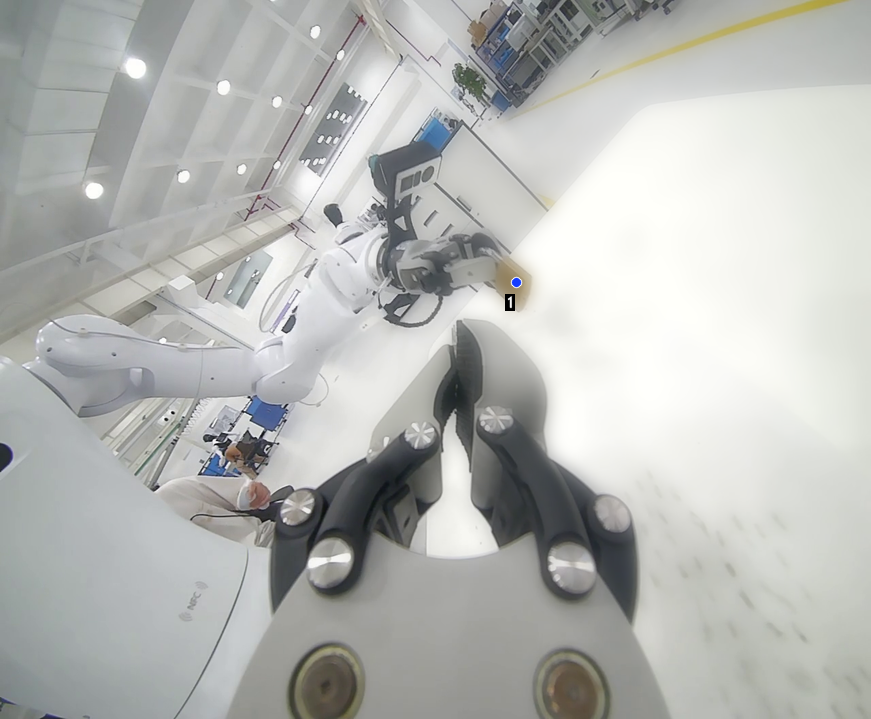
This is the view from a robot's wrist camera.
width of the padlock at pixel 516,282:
0.039 m.
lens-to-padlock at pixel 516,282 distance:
0.287 m.
